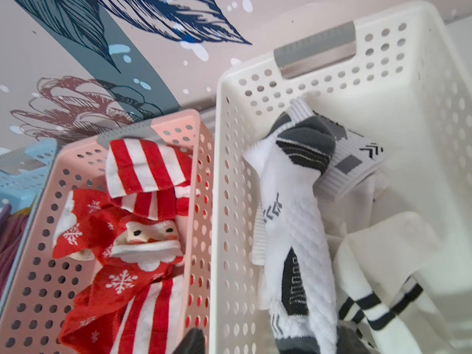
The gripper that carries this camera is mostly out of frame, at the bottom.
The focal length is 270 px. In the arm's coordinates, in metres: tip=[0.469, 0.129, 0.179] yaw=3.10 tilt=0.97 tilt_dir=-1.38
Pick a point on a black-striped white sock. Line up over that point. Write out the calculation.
Black-striped white sock: pixel (381, 313)
Where the gripper would land: (315, 338)
Error right in the image ≈ 0.043 m
Error up in the image ≈ 0.013 m
Image right, in the arm's axes = (cos(yaw), sin(yaw)) = (cos(3.10), sin(3.10)) = (-0.999, 0.042)
Image up, in the arm's axes = (-sin(yaw), cos(yaw)) = (-0.042, -0.999)
Move = error right × image right + error up × image up = 0.043 × (-0.999, 0.042) + 0.013 × (-0.042, -0.999) = (-0.044, -0.011) m
Goal = tip + move = (0.469, 0.129) + (-0.044, -0.011) = (0.425, 0.118) m
Length of the move = √((-0.044)² + (-0.011)²) = 0.045 m
Lined up to begin with (within 0.02 m)? 0.045 ≥ 0.02, so no
